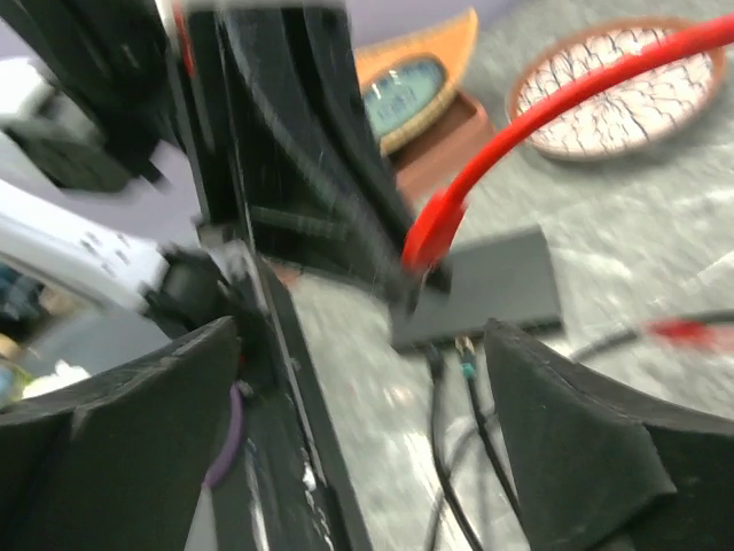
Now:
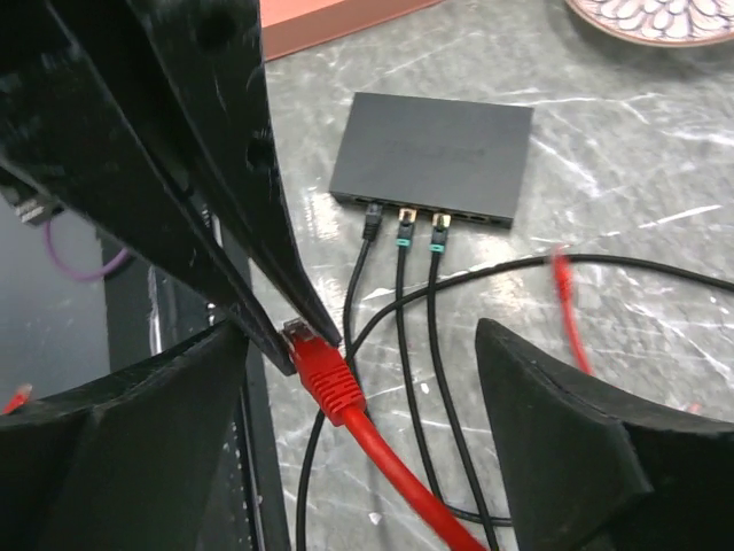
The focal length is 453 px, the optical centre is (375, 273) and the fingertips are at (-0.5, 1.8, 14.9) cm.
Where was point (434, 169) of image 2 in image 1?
[472, 297]
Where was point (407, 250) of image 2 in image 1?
[474, 376]
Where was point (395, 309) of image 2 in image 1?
[478, 433]
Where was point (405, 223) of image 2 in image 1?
[462, 349]
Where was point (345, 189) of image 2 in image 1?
[402, 338]
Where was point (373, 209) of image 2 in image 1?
[431, 347]
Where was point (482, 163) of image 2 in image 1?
[513, 279]
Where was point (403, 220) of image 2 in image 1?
[460, 348]
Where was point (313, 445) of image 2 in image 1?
out of view
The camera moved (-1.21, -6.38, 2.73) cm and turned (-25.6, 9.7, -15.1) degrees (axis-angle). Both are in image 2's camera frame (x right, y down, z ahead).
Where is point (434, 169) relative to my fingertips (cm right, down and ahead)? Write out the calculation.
Same point in image 1: (472, 297)
Lens distortion: small
With the camera's turn undone = (472, 297) rotated by (25.6, -9.7, 15.1) degrees = (415, 105)
Parallax in y = 105 - 169 = -64 px
Pixels from centre = 105 - 273 = -168 px
Depth = (focal length × move down - pixels from centre × move ahead) / parallax = (453 × (-6.38) - (-168) × 2.73) / (-64) = (-2890.14 - (-458.64)) / (-64) = -2431.5 / (-64) = 38.0 cm
Right of the camera = (x - centre x) × depth / focal length = (434 - 375) × 38.0 / 453 = 4.9 cm
Down from the camera = (y - centre y) × depth / focal length = (169 - 273) × 38.0 / 453 = -8.7 cm
Offset = (right, down, depth) - fingertips = (4.9, -8.7, 38.0) - (-0.5, 1.8, 14.9) = (5.4, -10.5, 23.1) cm
Between the fingers? no
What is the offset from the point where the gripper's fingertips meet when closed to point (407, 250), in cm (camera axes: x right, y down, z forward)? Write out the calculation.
Same point in image 1: (474, 376)
Lens distortion: small
With the camera's turn undone = (474, 376) rotated by (25.6, -9.7, 15.1) degrees = (392, 184)
Parallax in y = 184 - 250 = -66 px
Pixels from centre = 184 - 273 = -89 px
Depth = (focal length × move down - pixels from centre × move ahead) / parallax = (453 × (-6.38) - (-89) × 2.73) / (-66) = (-2890.14 - (-242.97)) / (-66) = -2647.17 / (-66) = 40.1 cm
Right of the camera = (x - centre x) × depth / focal length = (407 - 375) × 40.1 / 453 = 2.8 cm
Down from the camera = (y - centre y) × depth / focal length = (250 - 273) × 40.1 / 453 = -2.0 cm
Offset = (right, down, depth) - fingertips = (2.8, -2.0, 40.1) - (-0.5, 1.8, 14.9) = (3.3, -3.8, 25.2) cm
Between the fingers? no
